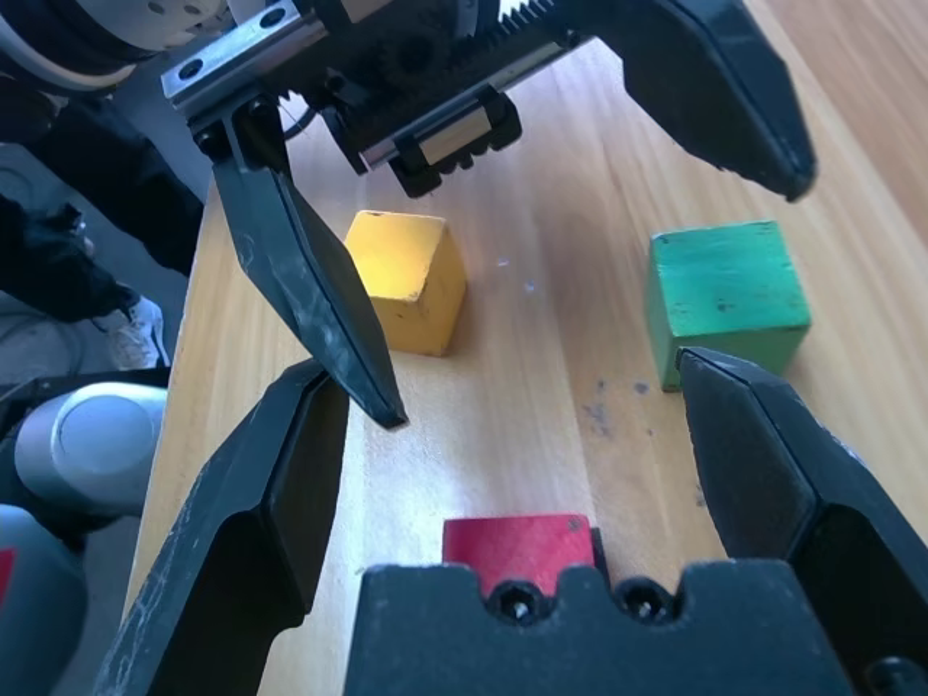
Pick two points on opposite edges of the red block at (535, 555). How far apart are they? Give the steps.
Actual size ≈ 4.0 cm
Opposite edges: (442, 555), (592, 555)
Size in pixels = 592 - 442 = 150 px
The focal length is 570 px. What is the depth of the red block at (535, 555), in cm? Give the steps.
Depth = focal length * actual size / size in pixels = 570 * 4.0 / 150 = 15.2 cm
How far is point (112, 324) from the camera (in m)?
1.371
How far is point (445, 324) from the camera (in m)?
0.240
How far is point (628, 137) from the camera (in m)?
0.282
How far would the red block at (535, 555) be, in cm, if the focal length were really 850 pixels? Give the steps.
Depth = focal length * actual size / size in pixels = 850 * 4.0 / 150 = 22.7 cm
